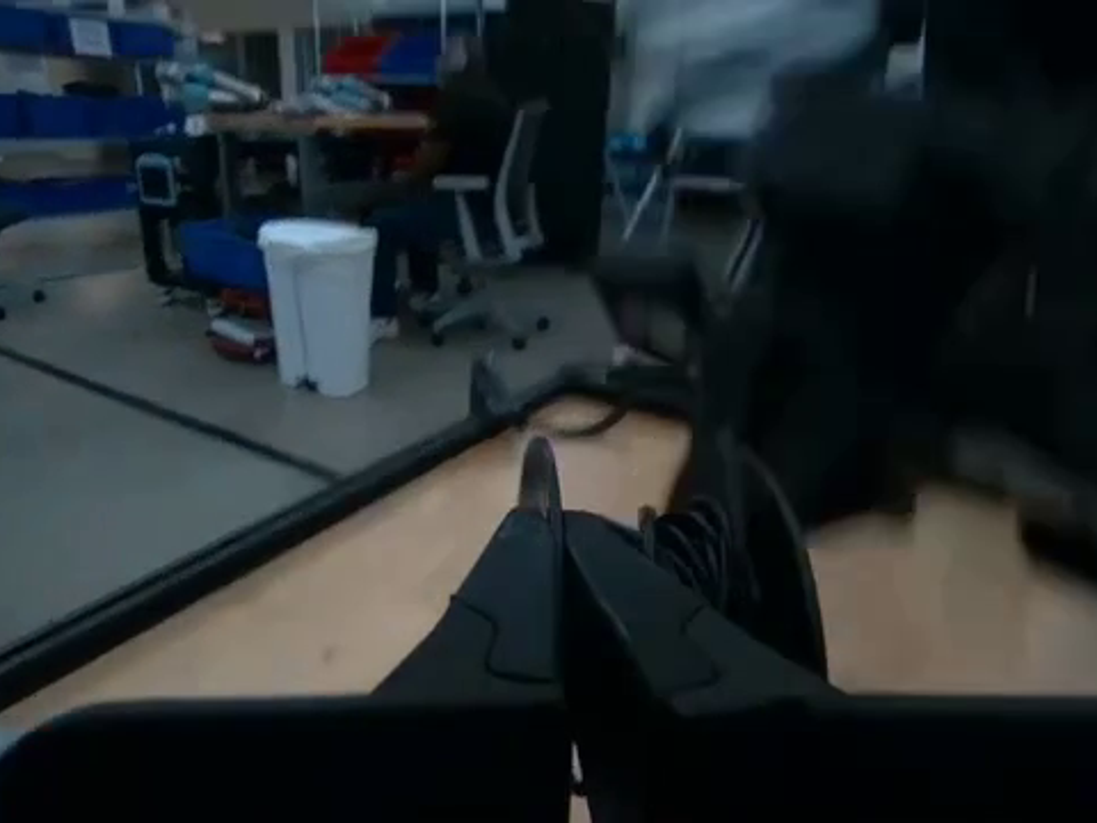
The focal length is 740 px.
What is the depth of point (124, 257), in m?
5.080
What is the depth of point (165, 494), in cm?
215.7
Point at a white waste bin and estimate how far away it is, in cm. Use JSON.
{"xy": [316, 250], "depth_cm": 271.9}
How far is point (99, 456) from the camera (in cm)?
239.1
